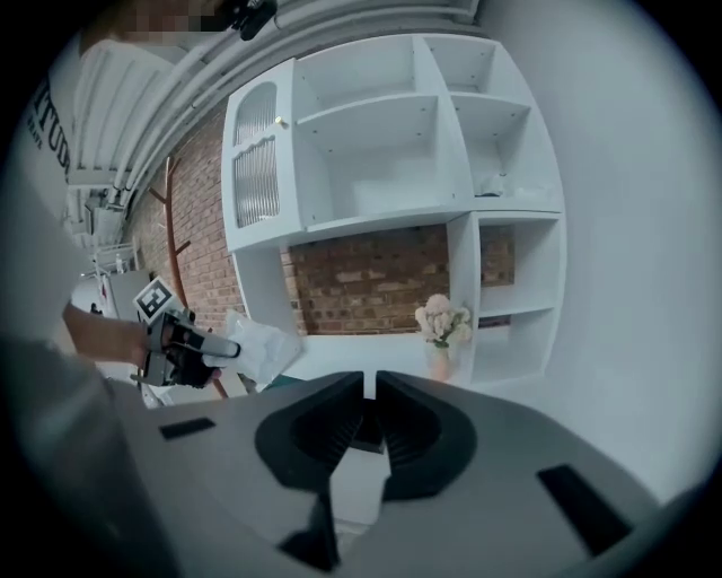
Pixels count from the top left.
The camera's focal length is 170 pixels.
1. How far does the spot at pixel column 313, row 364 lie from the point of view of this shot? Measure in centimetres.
67.3
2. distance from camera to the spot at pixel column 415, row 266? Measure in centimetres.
68.1
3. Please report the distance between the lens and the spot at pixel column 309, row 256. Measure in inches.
29.7
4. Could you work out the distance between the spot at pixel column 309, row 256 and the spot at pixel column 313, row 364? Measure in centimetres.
47.5
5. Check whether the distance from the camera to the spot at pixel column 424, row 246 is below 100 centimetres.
yes
